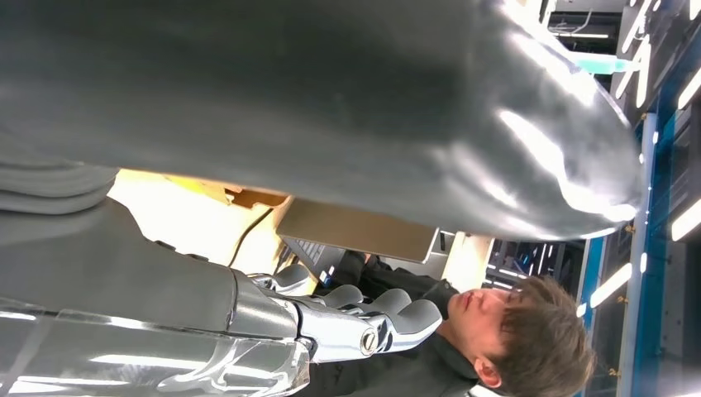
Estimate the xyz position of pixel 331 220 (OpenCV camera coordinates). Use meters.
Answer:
(-0.024, 0.023, 0.476)

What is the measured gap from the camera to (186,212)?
393 mm

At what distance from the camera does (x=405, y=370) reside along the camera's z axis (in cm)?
56.5

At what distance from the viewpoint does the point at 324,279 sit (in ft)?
2.25

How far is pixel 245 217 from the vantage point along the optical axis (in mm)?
484

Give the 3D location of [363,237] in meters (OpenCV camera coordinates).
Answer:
(0.017, 0.041, 0.426)

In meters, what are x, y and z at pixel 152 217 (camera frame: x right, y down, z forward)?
(-0.198, 0.014, 0.357)

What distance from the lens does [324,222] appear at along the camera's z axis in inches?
18.90

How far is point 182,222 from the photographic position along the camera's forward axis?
391 millimetres

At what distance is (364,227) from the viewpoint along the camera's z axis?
435mm

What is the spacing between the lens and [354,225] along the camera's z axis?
44.7 centimetres

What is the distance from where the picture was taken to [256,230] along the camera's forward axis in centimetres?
51.1
